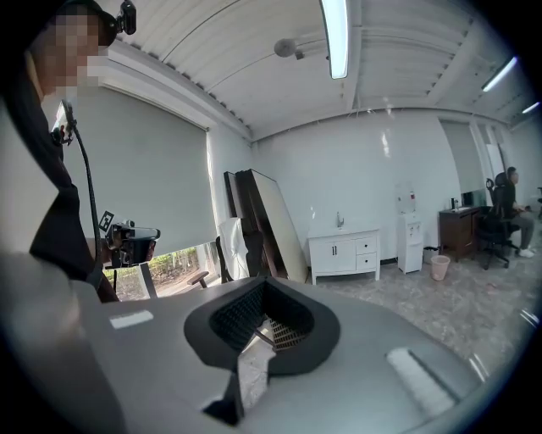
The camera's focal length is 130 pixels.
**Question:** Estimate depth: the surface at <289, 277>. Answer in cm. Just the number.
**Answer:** 148

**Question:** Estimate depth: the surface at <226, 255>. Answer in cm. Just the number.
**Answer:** 124

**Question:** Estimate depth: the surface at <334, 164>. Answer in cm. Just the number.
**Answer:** 203

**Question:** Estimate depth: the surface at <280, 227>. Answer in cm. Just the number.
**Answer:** 180

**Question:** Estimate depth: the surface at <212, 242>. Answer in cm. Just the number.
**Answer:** 171

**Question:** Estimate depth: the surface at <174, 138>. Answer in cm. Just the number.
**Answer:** 120

